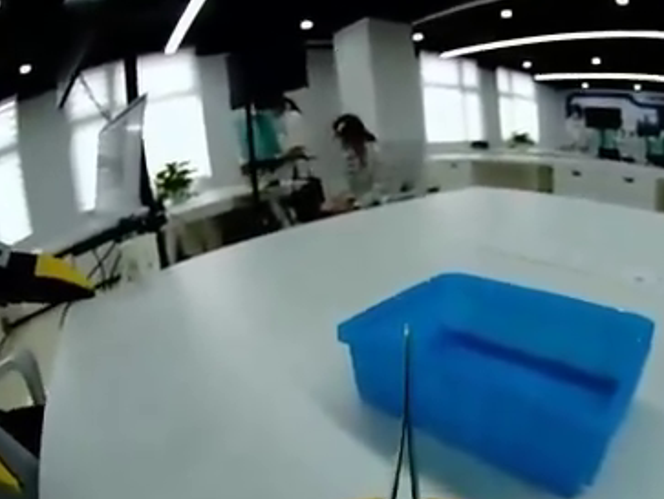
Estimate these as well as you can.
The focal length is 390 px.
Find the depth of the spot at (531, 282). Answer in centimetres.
38.2 centimetres

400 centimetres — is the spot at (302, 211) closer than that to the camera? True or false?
True

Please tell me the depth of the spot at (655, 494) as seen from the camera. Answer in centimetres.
10.8 centimetres

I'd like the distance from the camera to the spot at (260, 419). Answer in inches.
9.3 inches

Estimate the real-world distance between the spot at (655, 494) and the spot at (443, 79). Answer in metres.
5.911 metres

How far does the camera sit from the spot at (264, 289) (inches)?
19.1 inches

